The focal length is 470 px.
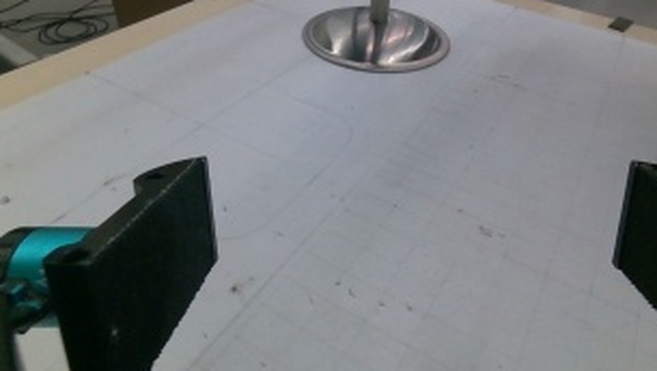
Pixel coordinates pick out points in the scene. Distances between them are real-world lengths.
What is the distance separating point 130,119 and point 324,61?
0.173m

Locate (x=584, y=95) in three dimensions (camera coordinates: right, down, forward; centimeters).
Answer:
(23.1, -8.0, 39.9)

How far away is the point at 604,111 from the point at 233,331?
0.347 m

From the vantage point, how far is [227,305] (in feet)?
0.788

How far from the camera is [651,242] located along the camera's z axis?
0.267 ft

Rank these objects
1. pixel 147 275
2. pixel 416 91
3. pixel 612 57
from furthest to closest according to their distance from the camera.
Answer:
pixel 612 57 → pixel 416 91 → pixel 147 275

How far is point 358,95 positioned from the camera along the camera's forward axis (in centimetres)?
38.6

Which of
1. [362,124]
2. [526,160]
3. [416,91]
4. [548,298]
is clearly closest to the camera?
[548,298]

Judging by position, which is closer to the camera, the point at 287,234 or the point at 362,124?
the point at 287,234

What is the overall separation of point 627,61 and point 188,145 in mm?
440

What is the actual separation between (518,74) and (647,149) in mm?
132

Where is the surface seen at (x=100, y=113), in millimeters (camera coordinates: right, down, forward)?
(-169, -54, 360)

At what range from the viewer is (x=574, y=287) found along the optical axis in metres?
0.248

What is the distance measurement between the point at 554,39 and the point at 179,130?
0.401 metres

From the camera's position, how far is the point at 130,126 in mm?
348

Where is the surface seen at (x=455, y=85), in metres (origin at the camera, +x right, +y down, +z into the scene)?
(0.114, -0.089, 0.405)

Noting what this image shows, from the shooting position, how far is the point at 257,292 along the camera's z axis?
24.6 centimetres

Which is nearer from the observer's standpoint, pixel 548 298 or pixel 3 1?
pixel 548 298

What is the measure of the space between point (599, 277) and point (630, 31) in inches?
17.71

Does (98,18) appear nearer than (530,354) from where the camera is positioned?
No

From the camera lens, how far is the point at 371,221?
0.929 feet

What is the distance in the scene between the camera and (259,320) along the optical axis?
23.4cm

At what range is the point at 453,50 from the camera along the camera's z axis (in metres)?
0.456
